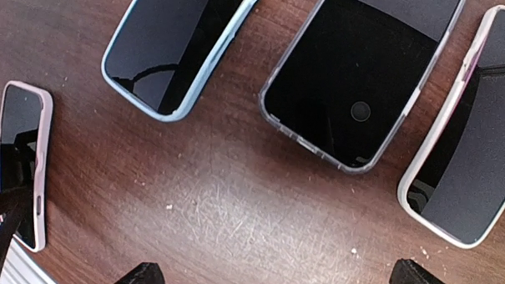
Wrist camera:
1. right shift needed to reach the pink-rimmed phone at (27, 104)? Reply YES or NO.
NO
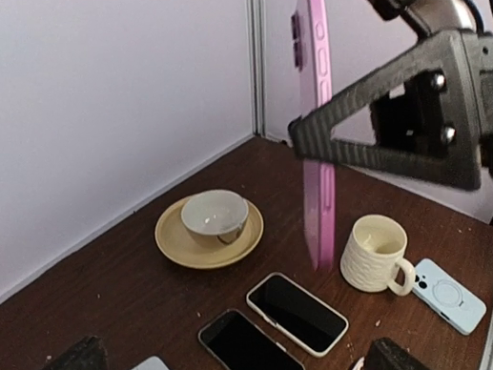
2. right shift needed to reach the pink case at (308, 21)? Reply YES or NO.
YES
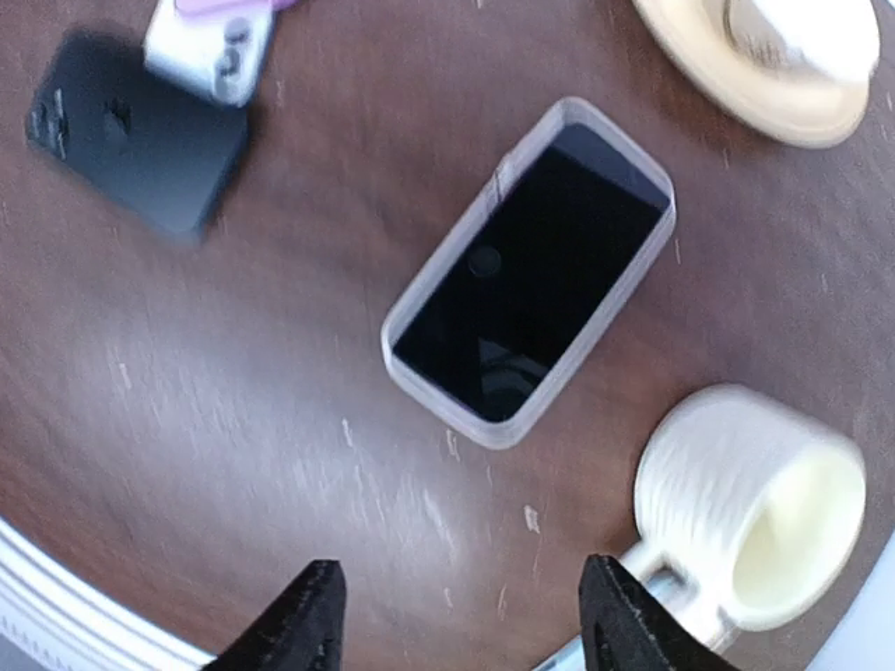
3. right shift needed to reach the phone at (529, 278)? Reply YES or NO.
YES
